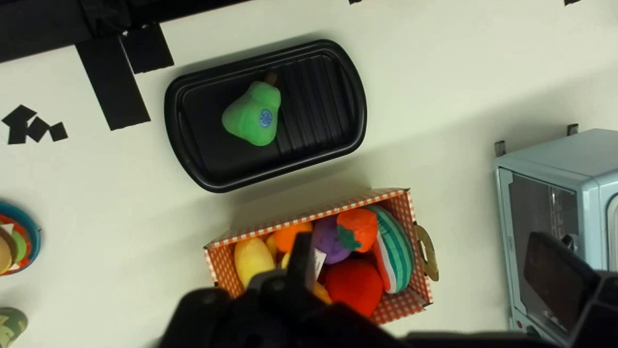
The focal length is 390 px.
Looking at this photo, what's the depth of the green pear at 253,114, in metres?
approx. 0.469 m
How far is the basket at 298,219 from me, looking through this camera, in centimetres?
approx. 48.4 cm
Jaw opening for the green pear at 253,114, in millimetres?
approx. 77 mm
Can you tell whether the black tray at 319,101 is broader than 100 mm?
yes
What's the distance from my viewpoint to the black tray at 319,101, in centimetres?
approx. 54.1 cm
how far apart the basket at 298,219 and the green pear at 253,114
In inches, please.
approx. 5.4 in
